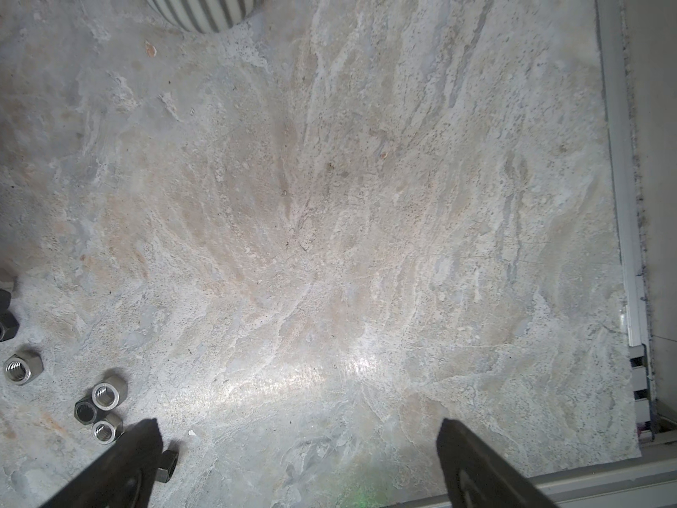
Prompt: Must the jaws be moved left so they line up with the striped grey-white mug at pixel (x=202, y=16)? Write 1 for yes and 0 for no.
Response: 1

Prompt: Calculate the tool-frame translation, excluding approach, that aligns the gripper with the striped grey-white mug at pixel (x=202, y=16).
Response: The gripper should go 0.059 meters to the left and 0.145 meters up.

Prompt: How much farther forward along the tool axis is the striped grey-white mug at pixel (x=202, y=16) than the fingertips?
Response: 0.177 meters along the approach axis.

